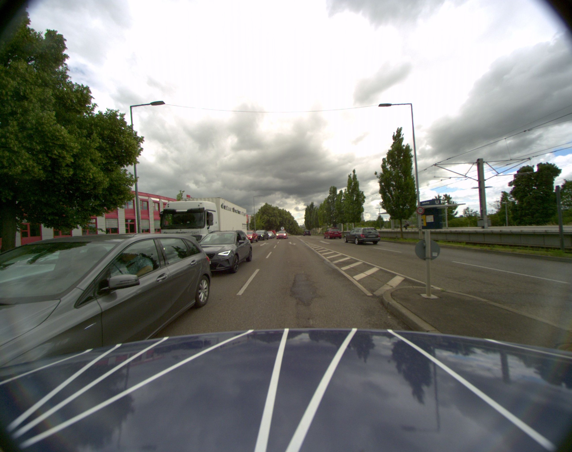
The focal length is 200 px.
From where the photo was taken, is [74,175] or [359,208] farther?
[359,208]

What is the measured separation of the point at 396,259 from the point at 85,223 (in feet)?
53.5

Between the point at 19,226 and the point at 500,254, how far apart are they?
23000 millimetres

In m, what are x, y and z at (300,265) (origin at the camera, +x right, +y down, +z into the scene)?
(0.61, 1.63, 8.82)

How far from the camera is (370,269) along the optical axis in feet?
24.3

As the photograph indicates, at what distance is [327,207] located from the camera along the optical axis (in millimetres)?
40207

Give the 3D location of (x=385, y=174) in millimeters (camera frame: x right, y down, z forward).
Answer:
(9453, -5148, 19373)

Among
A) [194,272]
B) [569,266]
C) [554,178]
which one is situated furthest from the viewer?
[554,178]

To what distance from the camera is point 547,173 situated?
31.4 m

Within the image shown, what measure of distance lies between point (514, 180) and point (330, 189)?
101 ft

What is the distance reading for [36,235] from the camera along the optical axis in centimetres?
2498

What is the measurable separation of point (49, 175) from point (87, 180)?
3.61 feet

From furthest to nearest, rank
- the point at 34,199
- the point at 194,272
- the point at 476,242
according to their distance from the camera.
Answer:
1. the point at 476,242
2. the point at 34,199
3. the point at 194,272

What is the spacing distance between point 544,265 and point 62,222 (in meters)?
20.7

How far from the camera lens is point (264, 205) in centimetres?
6921

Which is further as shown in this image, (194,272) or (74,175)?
(74,175)

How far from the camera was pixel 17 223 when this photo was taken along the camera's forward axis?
31.4ft

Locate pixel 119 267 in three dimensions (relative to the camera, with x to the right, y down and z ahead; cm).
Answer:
(-317, 74, 378)

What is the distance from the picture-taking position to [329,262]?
9311 mm

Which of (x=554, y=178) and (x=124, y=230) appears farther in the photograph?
(x=554, y=178)

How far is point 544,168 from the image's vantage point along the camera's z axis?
104ft

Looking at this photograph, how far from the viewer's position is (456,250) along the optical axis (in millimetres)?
11356

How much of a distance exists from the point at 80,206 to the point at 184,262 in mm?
11224
